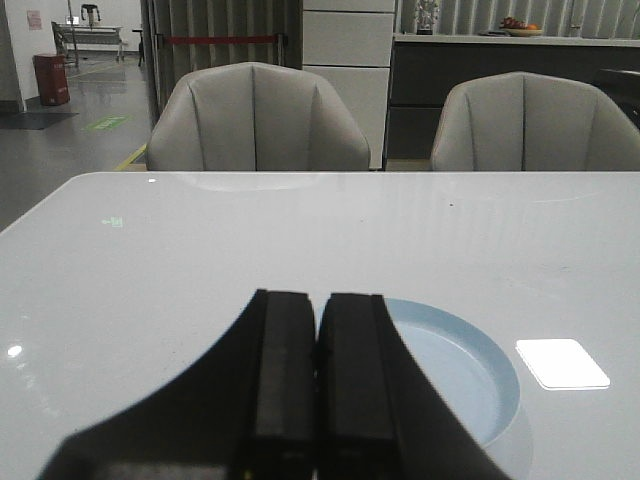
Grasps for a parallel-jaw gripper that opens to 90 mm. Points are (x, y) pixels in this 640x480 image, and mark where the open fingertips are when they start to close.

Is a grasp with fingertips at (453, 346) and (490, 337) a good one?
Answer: Yes

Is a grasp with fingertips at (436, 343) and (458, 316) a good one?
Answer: Yes

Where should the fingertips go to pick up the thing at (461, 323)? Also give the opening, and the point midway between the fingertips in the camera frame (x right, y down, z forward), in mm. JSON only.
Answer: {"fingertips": [[441, 342], [491, 335]], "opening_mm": 49, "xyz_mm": [128, 106, 433]}

